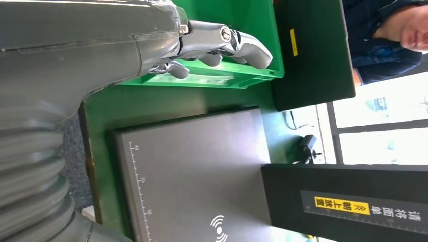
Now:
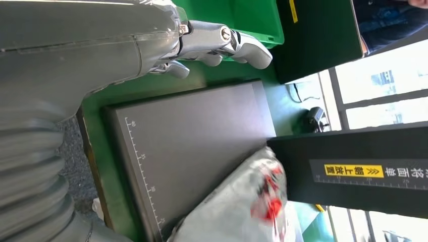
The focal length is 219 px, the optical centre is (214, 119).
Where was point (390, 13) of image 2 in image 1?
[384, 51]
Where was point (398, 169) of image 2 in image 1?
[384, 208]
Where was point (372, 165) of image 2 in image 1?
[359, 201]
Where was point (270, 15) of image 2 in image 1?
[272, 48]
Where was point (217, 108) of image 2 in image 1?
[216, 134]
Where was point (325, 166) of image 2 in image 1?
[315, 197]
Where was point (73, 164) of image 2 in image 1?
[66, 171]
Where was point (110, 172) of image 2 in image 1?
[109, 193]
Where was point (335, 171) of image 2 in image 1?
[324, 203]
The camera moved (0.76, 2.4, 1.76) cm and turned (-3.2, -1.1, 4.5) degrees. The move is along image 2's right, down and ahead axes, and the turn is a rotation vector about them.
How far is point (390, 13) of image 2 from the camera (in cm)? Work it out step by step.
In image 1: (384, 51)
Lens distortion: small
With the camera's turn undone = (384, 51) rotated by (3.2, 1.1, -4.5) degrees = (388, 22)
Parallax in y = 22 − 13 = 9 px, too small to triangulate
Depth by eye ≈ 71.8 cm
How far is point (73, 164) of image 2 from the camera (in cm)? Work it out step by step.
In image 1: (66, 171)
Lens distortion: small
With the camera's turn undone = (66, 171) rotated by (3.2, 1.1, -4.5) degrees = (78, 169)
Parallax in x = 78 − 73 = 5 px, too small to triangulate
Depth by eye ≈ 81.2 cm
